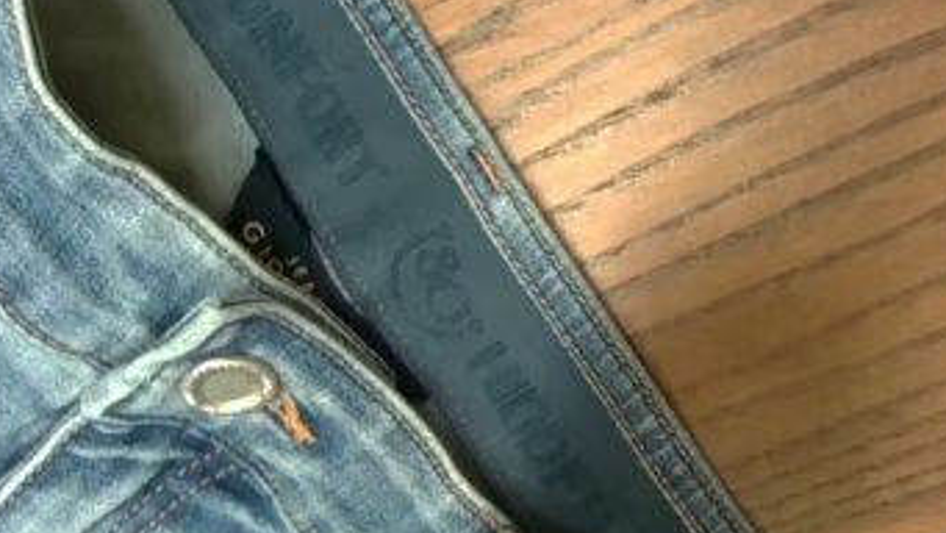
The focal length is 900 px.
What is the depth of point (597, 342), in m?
0.178
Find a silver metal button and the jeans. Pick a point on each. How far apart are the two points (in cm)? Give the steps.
Silver metal button: pixel (228, 384), depth ≈ 16.5 cm
Jeans: pixel (62, 487), depth ≈ 17.8 cm
Difference in the image plane ≈ 4.4 cm
Depth difference = 17.8 − 16.5 = 1.3 cm
Straight-line distance = √(difference in the image plane² + depth difference²) = √(4.4² + 1.3²) = 4.6 cm
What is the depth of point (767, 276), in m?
0.172
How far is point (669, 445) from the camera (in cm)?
17.8
